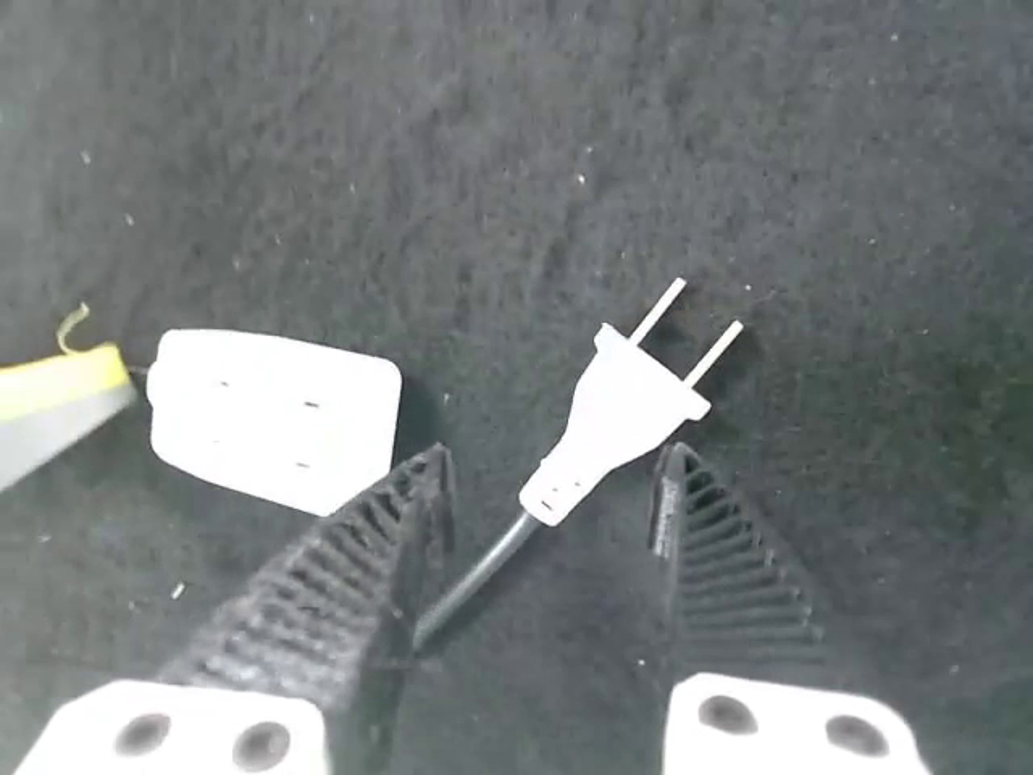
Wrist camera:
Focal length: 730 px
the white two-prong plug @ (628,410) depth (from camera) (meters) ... 0.14
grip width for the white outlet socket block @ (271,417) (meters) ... 0.03
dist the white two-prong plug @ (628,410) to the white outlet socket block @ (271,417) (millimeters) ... 69
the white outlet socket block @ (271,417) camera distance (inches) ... 6
